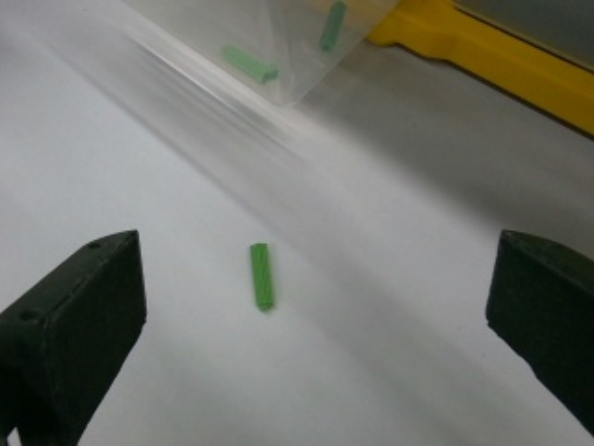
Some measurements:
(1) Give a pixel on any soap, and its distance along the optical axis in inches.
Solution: Not found
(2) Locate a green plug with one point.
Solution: column 258, row 277
